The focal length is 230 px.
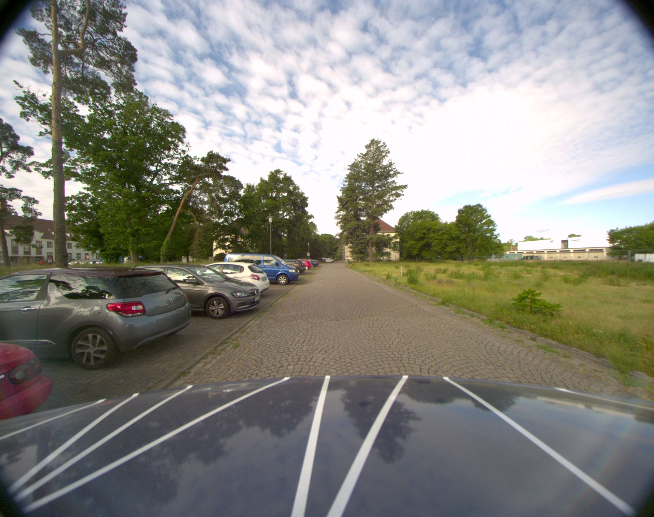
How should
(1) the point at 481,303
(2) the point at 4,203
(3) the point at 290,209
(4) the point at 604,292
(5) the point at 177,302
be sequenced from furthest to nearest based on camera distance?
(3) the point at 290,209 > (2) the point at 4,203 > (4) the point at 604,292 > (1) the point at 481,303 > (5) the point at 177,302

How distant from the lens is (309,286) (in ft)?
46.9

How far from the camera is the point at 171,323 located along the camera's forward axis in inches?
162

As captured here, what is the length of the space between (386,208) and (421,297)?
44.6m

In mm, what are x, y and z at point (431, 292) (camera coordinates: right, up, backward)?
(4584, -1389, -10222)

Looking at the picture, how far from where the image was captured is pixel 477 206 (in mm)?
42971

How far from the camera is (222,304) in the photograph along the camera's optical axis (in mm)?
6195

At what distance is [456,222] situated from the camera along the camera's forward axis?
4364cm

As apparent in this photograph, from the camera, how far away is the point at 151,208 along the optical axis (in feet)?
129

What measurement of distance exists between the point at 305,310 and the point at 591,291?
12549mm

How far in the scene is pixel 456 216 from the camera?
4245 cm

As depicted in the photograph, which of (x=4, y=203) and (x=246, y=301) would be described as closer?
(x=246, y=301)

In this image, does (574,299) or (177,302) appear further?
(574,299)

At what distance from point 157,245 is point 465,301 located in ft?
151

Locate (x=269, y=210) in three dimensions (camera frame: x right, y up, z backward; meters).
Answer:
(-17.68, 15.13, -68.49)

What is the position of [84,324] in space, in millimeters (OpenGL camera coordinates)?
(-3445, -885, -3242)

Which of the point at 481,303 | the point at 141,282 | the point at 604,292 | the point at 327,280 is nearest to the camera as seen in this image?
the point at 141,282

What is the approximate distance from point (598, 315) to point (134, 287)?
11.0 m

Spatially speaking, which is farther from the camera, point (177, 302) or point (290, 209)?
point (290, 209)

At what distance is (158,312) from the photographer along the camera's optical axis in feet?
12.6

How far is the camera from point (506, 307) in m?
6.45

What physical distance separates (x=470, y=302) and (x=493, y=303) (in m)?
0.63

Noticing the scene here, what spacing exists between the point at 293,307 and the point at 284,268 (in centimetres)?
641
